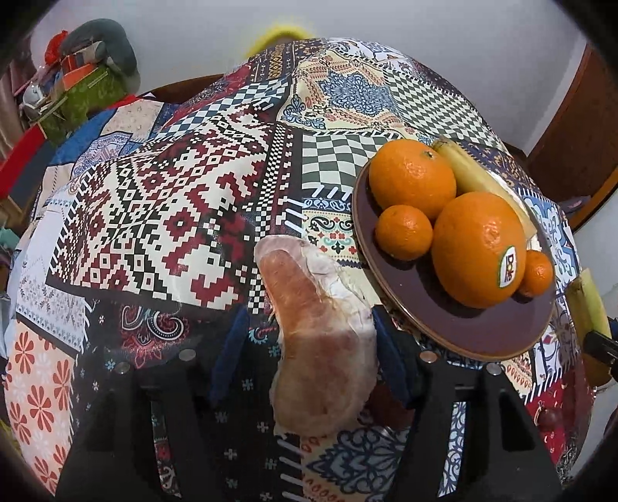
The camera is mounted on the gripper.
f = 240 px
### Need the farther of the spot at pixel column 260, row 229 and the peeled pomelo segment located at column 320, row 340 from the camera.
spot at pixel column 260, row 229

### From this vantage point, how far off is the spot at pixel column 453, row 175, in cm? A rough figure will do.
13

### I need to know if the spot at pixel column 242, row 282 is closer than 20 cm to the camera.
Yes

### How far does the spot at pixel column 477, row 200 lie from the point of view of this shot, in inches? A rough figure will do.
4

